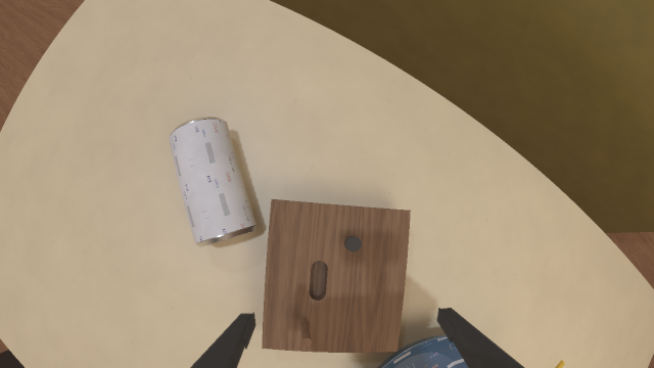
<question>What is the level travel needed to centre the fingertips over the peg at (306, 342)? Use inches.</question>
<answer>2.0</answer>
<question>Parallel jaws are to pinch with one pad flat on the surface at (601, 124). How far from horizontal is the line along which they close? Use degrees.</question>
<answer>0</answer>
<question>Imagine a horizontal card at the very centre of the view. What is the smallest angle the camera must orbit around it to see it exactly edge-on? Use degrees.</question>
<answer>81</answer>
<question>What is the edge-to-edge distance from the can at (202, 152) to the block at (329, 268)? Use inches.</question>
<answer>0.5</answer>
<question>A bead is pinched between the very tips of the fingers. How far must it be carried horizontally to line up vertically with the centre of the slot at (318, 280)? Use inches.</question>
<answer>0.3</answer>
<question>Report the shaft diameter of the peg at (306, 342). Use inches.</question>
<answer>0.3</answer>
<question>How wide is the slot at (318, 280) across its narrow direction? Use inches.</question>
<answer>0.6</answer>
